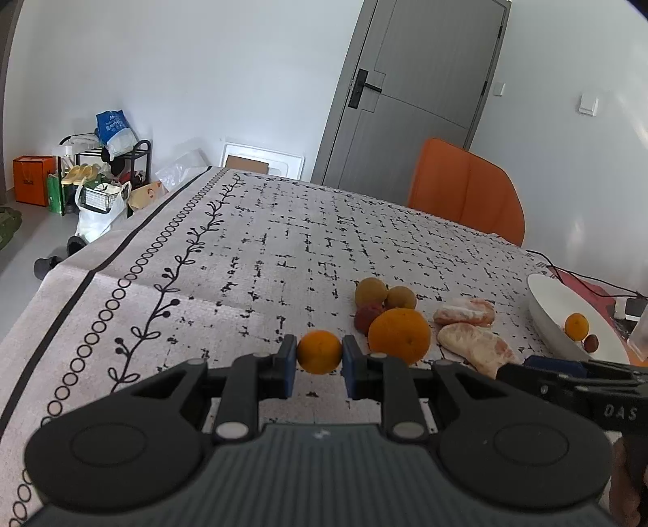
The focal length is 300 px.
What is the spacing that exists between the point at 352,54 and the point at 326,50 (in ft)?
0.47

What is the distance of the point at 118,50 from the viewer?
1.12 meters

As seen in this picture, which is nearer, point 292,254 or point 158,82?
point 292,254

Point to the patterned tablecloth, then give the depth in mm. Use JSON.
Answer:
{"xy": [251, 260], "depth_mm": 259}

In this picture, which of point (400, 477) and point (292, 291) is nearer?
point (400, 477)

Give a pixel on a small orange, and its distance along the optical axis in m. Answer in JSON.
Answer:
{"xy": [319, 351], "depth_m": 0.129}

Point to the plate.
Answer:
(547,308)

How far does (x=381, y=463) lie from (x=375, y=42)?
5.919 ft

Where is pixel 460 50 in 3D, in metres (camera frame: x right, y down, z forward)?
(0.826, -1.313, 1.292)

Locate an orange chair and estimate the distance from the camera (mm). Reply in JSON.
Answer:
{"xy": [466, 195], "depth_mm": 837}

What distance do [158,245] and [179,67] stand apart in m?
1.67

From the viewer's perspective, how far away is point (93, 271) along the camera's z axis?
0.605ft

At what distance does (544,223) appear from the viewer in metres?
1.00

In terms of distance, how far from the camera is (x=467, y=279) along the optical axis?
348mm

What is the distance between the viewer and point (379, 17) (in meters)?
1.20

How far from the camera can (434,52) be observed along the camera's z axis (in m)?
1.31

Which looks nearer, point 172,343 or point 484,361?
point 172,343

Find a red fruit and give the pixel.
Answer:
(367, 318)

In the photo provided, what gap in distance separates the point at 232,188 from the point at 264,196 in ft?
0.16

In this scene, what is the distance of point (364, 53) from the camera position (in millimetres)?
1320

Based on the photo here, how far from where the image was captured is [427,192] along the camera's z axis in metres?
0.73

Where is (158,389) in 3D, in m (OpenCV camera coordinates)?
(-0.049, 0.035, 0.076)
